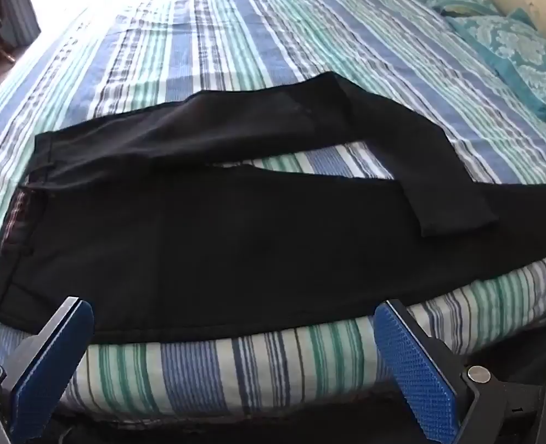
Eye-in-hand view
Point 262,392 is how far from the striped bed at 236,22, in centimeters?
91.4
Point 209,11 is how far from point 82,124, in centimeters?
64.6
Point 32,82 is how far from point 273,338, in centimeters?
82.4
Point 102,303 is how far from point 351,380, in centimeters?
26.4
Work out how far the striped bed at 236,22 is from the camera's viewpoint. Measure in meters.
0.840
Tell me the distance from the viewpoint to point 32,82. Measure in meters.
0.639
